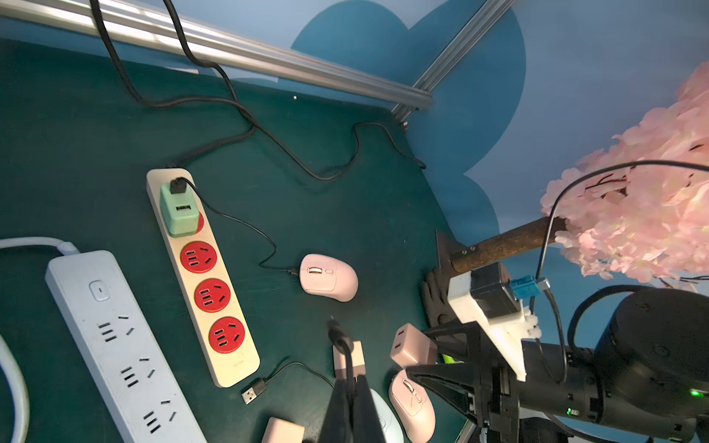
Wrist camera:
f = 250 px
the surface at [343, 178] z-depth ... 20.3in
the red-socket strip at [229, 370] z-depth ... 10.3in
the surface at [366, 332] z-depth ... 16.4in
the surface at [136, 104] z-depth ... 13.0in
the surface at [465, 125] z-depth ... 25.9in
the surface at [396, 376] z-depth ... 15.8in
